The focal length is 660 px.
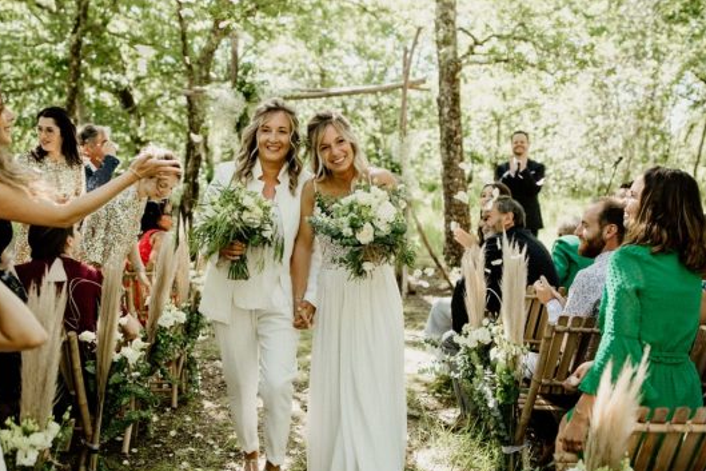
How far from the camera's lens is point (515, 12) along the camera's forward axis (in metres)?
16.4

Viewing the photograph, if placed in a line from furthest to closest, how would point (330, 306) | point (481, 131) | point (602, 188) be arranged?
point (481, 131)
point (602, 188)
point (330, 306)

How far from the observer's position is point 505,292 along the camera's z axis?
4.77 metres

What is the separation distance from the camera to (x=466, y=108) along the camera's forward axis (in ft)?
86.6

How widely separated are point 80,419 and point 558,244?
462 centimetres

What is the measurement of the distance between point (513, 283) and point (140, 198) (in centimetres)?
353

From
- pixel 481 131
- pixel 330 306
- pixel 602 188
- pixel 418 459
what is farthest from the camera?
pixel 481 131

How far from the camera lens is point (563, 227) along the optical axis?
274 inches

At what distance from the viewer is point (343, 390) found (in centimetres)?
421

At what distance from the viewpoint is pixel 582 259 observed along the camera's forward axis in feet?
20.8

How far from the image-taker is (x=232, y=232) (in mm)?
4216

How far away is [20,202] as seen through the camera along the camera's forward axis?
2.91 meters

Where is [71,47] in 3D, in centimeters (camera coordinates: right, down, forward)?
(-623, -416, 1433)

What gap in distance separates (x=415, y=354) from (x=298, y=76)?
54.7ft

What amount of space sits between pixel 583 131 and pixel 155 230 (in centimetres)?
1591

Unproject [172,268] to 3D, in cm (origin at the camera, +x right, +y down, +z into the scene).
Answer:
(-151, 28, 544)

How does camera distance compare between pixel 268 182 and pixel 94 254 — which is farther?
pixel 94 254

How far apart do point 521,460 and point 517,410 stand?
337mm

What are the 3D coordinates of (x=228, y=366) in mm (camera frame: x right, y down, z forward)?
(-845, 890, 4426)

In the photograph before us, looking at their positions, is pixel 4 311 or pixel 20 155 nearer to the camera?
pixel 4 311

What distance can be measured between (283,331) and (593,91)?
17811 millimetres

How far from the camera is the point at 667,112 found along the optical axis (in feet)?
79.3

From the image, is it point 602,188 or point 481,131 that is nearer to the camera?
point 602,188
